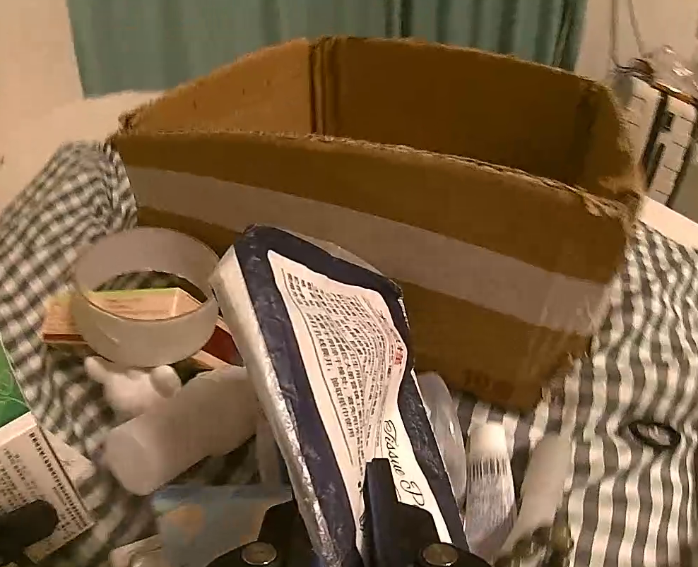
Q1. How far into the scene is the tissue pack at column 341, row 392, counting from the camera?
A1. about 97 millimeters

Q2. How far back from the lens is pixel column 637, row 483?
A2. about 195 millimeters

Q3. How far does the tissue pack at column 341, row 392 sit from the box at column 383, row 180?
A3. about 96 millimeters

Q4. Length of the straight line joining the tape roll at column 147, row 307 and pixel column 481, row 518?
A4. about 193 millimeters

Q5. From where the camera sits, does the tape roll at column 147, row 307 lie nearer than pixel column 325, row 505? (Y/N)
A5. N

